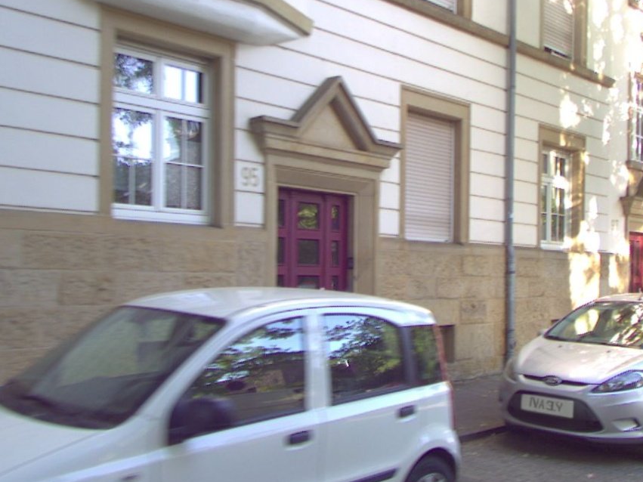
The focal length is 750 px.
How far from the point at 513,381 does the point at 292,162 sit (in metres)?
3.32

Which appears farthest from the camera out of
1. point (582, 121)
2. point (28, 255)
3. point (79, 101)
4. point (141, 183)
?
point (582, 121)

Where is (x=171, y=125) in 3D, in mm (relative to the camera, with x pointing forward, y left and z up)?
(8196, 1641, 1211)

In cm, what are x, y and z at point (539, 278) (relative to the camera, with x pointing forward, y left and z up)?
(1220, -351, -58)

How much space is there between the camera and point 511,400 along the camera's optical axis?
7.08 metres

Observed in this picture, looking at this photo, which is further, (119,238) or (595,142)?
(595,142)

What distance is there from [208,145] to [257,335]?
469 cm

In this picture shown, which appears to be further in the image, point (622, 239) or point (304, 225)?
point (622, 239)

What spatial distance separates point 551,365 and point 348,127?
12.1 feet

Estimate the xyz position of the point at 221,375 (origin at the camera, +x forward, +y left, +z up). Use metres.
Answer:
(4.59, 0.62, -0.80)

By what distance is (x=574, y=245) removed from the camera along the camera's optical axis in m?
13.4

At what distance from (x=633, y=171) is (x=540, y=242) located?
3617mm

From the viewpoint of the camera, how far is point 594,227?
44.8 ft

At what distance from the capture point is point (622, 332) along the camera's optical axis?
7565mm

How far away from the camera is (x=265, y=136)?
26.9ft

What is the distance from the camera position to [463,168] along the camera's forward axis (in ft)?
36.0

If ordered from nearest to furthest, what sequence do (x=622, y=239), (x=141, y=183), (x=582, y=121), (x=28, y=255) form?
(x=28, y=255)
(x=141, y=183)
(x=582, y=121)
(x=622, y=239)

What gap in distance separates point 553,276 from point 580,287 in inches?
34.6

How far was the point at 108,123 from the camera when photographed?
7461 mm

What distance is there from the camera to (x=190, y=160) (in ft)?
26.3

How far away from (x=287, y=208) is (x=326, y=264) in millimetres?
911

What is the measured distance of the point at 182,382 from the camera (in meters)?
4.68

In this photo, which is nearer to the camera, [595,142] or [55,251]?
[55,251]
